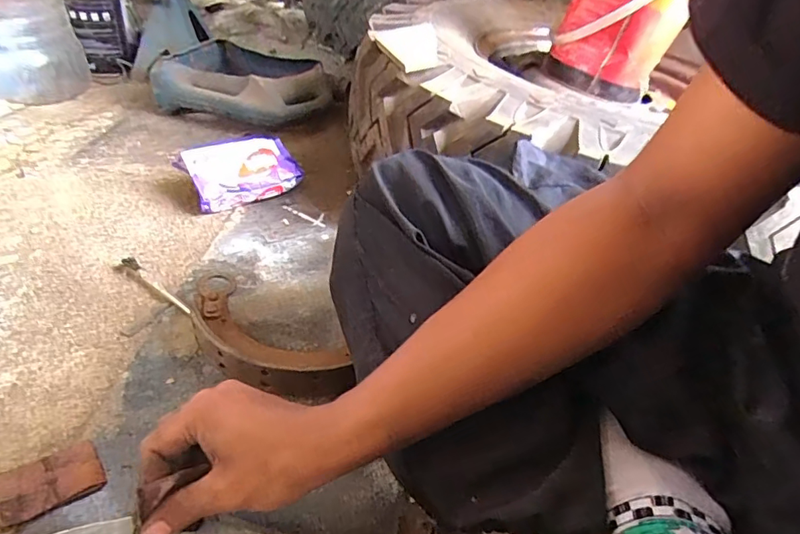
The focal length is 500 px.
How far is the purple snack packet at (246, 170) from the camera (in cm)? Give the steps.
Opposite edges: (172, 162), (303, 175)
Physical size ≈ 19.0 cm
Size in the image = sqrt((303 - 172)^2 + (175 - 162)^2) = 132 px
Depth = focal length * physical size / size in the image = 500 * 19.0 / 132 = 72.0 cm
